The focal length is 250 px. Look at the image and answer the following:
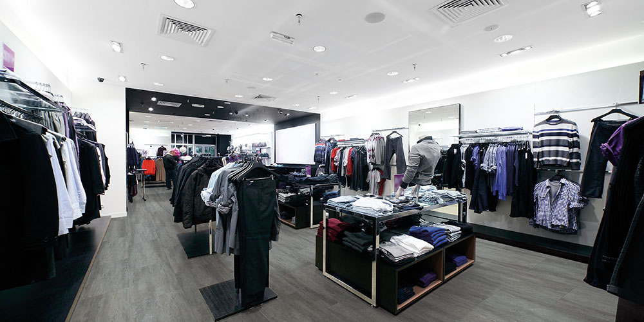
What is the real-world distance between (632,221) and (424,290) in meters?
1.98

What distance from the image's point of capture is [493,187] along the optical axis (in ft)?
14.2

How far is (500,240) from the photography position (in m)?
4.40

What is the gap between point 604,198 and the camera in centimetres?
359

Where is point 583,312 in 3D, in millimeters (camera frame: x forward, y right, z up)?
(2379, 2501, -1449)

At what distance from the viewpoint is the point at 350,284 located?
272cm

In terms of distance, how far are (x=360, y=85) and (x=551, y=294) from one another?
15.5ft

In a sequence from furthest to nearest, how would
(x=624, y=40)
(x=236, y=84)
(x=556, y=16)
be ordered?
(x=236, y=84) > (x=624, y=40) > (x=556, y=16)

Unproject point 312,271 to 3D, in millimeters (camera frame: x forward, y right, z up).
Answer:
(3205, -129, -1422)

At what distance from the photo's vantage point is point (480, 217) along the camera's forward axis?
4.87m

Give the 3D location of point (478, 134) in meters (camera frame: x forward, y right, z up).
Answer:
(4.74, 2.97, 0.50)

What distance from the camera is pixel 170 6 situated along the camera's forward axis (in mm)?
2693

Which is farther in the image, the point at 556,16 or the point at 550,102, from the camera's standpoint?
the point at 550,102

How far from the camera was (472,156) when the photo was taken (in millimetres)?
4613

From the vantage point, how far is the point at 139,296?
2.61m

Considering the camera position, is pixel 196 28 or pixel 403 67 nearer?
pixel 196 28

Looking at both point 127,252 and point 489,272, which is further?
point 127,252

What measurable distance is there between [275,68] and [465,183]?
4.19m

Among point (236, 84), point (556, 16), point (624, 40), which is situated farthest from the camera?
point (236, 84)

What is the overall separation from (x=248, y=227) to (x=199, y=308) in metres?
0.97

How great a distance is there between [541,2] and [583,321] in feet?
10.2

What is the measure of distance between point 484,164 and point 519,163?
48cm

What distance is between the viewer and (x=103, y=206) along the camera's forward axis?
5559 millimetres
